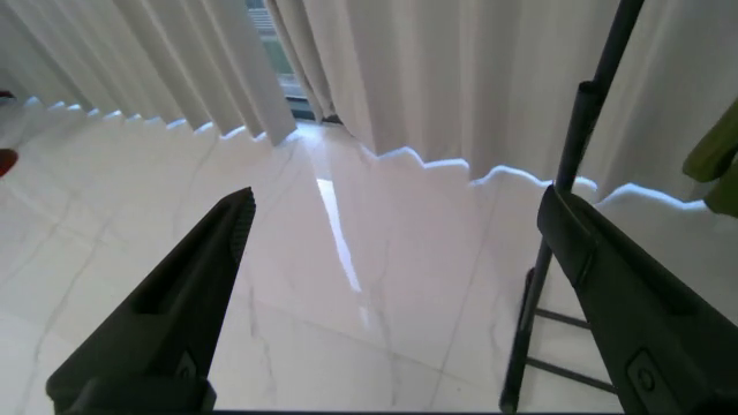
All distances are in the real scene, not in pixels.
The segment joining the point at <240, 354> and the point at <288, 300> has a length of twenty-one centimetres.
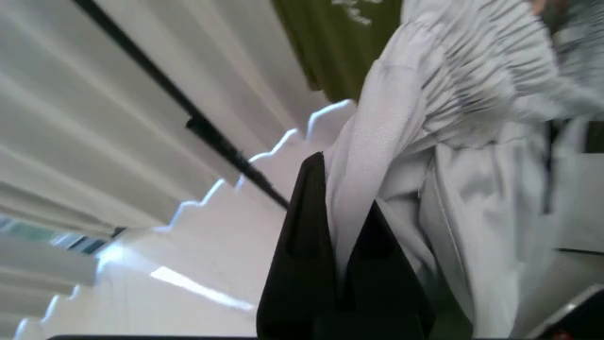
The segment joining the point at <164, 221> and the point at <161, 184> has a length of twenty-three centimetres.
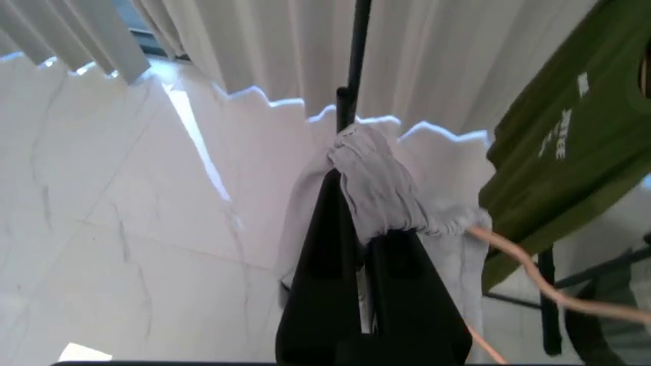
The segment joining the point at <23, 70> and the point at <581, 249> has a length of two hundred sixty-six centimetres.
